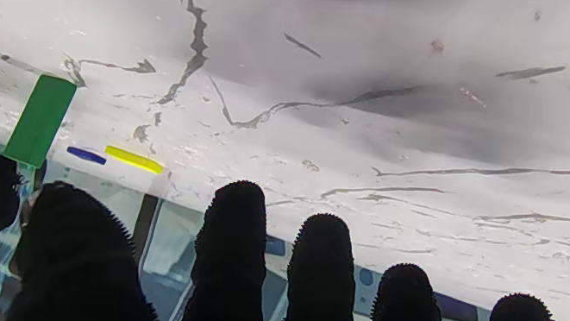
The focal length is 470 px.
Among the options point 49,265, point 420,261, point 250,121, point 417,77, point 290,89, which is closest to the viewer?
point 49,265

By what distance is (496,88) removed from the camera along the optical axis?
3.69 inches

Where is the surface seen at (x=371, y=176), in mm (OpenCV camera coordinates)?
(34, 7, 186)

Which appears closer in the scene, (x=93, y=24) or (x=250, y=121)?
(x=93, y=24)

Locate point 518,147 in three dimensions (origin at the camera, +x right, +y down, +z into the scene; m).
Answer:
(0.057, -0.003, 0.113)

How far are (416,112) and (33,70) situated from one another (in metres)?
0.200

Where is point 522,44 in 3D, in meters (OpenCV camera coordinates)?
(0.040, -0.019, 0.079)

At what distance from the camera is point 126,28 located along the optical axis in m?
0.143

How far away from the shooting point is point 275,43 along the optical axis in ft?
0.377

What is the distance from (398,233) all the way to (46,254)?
0.225m

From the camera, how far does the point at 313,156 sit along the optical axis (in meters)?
0.191

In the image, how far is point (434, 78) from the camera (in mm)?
100

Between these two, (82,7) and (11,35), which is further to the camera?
(11,35)

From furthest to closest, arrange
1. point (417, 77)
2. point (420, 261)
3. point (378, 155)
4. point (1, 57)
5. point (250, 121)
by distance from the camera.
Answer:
point (420, 261), point (1, 57), point (250, 121), point (378, 155), point (417, 77)

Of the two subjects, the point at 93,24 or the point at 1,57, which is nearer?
the point at 93,24

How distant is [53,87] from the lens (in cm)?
23.6

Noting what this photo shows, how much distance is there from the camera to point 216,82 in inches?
6.11

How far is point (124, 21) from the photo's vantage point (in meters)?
0.139

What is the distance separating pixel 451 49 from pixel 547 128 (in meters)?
0.031

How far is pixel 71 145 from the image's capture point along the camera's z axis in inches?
19.50

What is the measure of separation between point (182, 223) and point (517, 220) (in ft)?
2.668

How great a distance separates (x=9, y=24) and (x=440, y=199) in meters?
0.170

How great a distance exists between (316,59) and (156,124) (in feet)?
0.503
